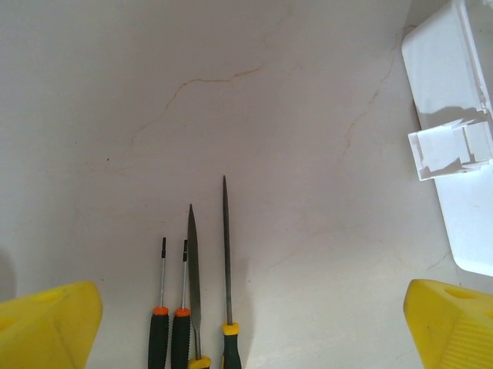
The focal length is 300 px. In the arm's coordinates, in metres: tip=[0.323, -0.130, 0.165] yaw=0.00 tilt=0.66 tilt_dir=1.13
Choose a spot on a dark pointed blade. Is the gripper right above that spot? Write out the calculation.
Dark pointed blade: pixel (194, 276)
Going straight down, the gripper lands at: (192, 255)
Gap right in the picture: about 0.002 m
Gap up in the picture: about -0.016 m
Picture right, in the arm's axes = (cos(yaw), sin(yaw)) = (cos(0.00), sin(0.00)) = (1.000, 0.000)
Picture up, in the arm's axes = (-sin(yaw), cos(yaw)) = (0.000, 1.000)
Move = gap right * picture right + gap up * picture up = 0.002 * (1.000, 0.000) + (-0.016) * (0.000, 1.000) = (0.002, -0.016) m
Goal = tip + move = (0.323, -0.130) + (0.002, -0.016) = (0.325, -0.146) m
Length of the move = sqrt(0.002^2 + (-0.016)^2) = 0.016 m
Lined up (within 0.02 m)? 0.016 < 0.02, so yes
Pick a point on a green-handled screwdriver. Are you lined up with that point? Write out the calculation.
Green-handled screwdriver: pixel (233, 332)
Going straight down, the gripper lands at: (192, 255)
Gap right in the picture: about 0.030 m
Gap up in the picture: about -0.057 m
Picture right, in the arm's axes = (cos(yaw), sin(yaw)) = (cos(0.00), sin(0.00)) = (1.000, 0.000)
Picture up, in the arm's axes = (-sin(yaw), cos(yaw)) = (0.000, 1.000)
Move = gap right * picture right + gap up * picture up = 0.030 * (1.000, 0.000) + (-0.057) * (0.000, 1.000) = (0.030, -0.057) m
Goal = tip + move = (0.323, -0.130) + (0.030, -0.057) = (0.353, -0.187) m
Length of the move = sqrt(0.030^2 + (-0.057)^2) = 0.064 m
Lined up (within 0.02 m)? 0.064 >= 0.02, so no
